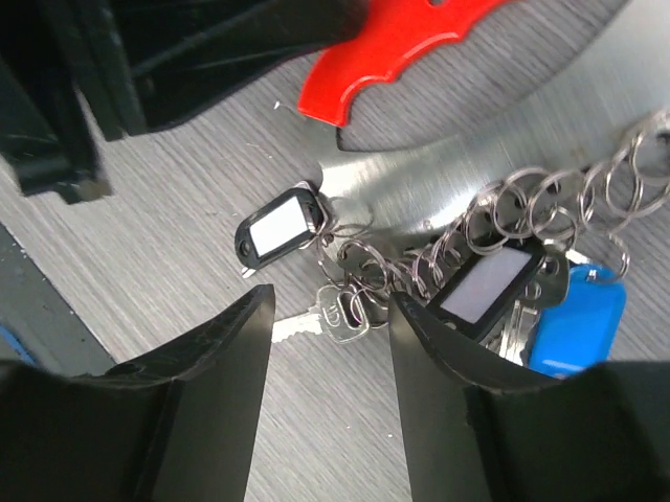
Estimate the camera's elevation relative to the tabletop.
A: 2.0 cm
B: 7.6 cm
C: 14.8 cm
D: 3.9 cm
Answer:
C: 14.8 cm
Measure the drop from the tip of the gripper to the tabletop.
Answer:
1.7 cm
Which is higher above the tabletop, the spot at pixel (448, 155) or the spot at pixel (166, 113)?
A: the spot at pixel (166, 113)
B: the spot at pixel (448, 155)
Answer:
A: the spot at pixel (166, 113)
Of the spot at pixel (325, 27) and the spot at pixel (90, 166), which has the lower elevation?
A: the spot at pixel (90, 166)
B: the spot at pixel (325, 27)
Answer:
B: the spot at pixel (325, 27)
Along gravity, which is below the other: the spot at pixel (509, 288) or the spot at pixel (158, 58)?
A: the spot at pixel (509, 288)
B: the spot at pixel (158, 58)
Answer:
A: the spot at pixel (509, 288)
